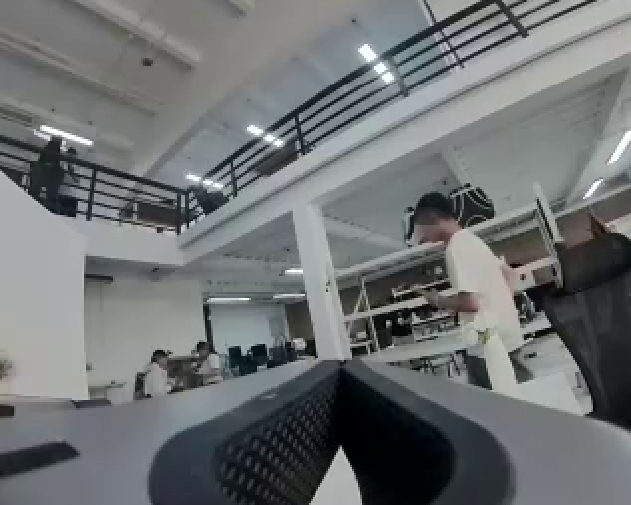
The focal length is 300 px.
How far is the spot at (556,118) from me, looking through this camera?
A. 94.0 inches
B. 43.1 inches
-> A
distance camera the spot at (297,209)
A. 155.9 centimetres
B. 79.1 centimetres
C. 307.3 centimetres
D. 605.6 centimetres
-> C
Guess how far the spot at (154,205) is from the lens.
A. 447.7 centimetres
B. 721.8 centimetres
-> A
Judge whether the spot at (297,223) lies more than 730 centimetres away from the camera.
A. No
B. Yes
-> A
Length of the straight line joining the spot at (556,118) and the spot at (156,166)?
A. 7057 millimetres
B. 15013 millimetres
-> A
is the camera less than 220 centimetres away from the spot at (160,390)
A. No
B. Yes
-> A
